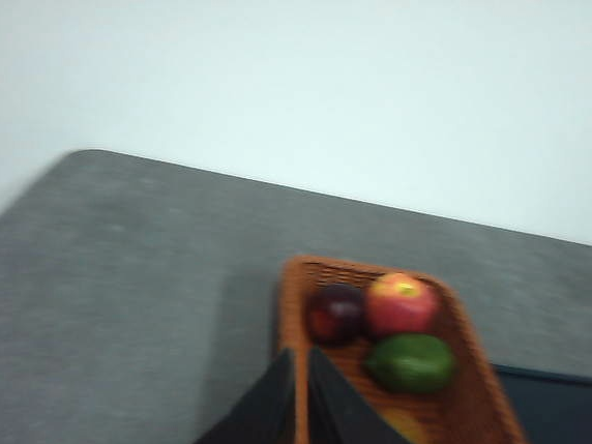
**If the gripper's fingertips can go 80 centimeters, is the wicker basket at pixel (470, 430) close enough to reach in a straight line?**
yes

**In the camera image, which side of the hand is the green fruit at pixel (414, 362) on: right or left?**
right

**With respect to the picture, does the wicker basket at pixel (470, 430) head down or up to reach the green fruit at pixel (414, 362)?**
up

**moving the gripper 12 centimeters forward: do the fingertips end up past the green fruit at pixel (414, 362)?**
no

